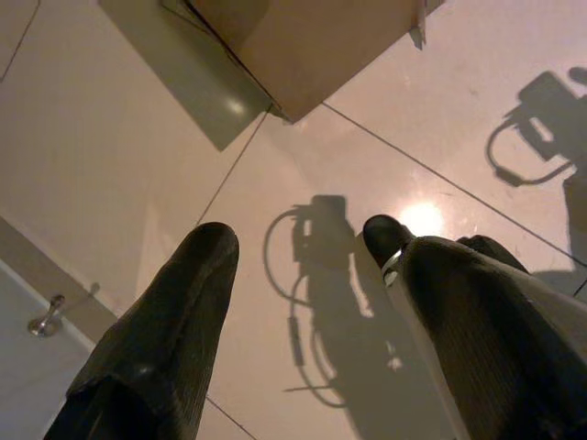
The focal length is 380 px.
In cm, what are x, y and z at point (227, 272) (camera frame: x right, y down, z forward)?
(-1.7, 1.2, 9.3)

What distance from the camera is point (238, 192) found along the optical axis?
2.169 feet

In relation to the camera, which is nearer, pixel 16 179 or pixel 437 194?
pixel 437 194

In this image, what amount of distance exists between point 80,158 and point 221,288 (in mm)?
838

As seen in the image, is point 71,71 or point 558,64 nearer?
point 558,64

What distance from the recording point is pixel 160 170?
68.7cm

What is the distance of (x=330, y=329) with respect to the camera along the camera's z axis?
24.93 inches

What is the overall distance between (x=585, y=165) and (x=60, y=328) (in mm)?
862

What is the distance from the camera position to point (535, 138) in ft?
1.846

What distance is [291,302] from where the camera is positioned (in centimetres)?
64.5

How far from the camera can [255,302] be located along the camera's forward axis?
2.154 ft

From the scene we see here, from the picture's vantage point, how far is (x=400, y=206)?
608 millimetres

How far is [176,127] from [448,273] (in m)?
0.671

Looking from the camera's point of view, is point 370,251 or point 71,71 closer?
point 370,251

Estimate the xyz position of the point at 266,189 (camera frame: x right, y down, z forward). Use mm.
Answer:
(-49, -59, 650)

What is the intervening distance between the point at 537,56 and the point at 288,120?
1.302ft

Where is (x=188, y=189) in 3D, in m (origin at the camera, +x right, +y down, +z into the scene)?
(-0.191, -0.061, 0.669)

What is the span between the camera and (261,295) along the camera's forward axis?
65.5cm

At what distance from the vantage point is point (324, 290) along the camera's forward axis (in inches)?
24.95

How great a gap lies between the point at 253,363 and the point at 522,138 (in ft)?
1.903

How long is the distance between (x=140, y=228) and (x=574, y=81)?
0.764 metres
